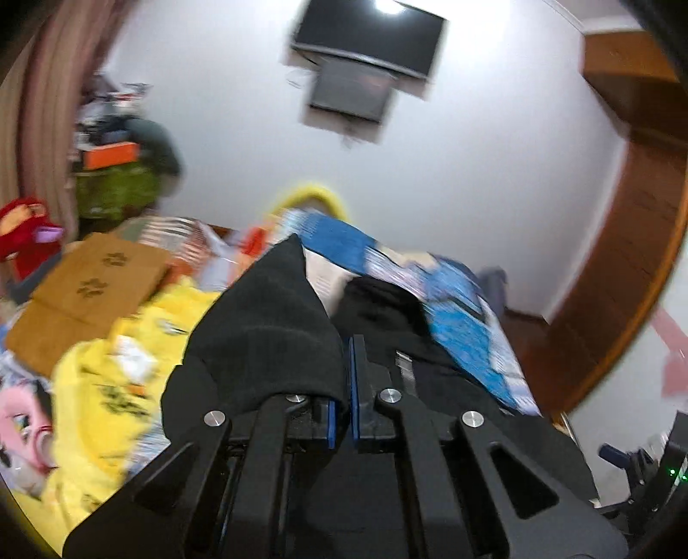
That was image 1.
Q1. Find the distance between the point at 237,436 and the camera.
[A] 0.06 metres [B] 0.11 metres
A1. A

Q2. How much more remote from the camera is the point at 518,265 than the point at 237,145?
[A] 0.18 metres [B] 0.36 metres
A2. B

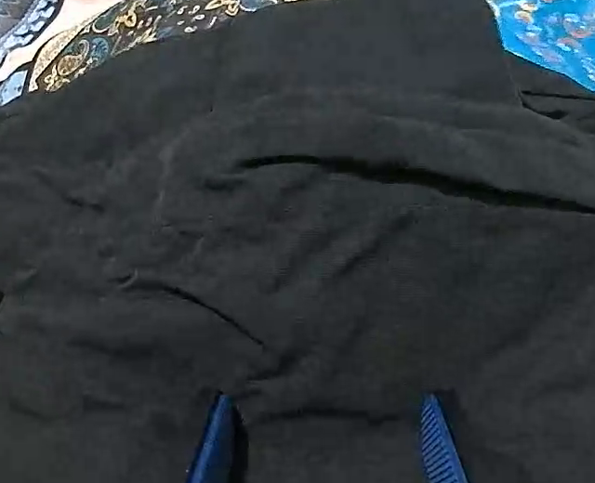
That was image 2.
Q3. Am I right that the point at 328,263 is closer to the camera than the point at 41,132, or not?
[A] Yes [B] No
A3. A

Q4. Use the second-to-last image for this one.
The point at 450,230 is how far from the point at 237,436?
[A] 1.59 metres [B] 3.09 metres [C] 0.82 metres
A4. A

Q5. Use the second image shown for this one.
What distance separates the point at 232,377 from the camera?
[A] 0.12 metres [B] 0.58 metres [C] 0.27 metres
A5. A

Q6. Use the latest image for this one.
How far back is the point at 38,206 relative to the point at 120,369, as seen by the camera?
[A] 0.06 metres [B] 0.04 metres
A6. B

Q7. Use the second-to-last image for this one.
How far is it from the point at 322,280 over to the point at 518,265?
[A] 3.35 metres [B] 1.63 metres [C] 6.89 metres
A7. B

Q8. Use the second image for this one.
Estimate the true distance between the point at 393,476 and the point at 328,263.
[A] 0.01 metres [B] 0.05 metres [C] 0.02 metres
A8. B

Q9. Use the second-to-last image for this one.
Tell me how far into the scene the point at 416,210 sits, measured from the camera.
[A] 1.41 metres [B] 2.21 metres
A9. A

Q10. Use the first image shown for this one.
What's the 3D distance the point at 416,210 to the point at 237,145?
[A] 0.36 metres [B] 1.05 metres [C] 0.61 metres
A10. B

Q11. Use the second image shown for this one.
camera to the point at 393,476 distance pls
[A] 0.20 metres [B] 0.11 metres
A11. B

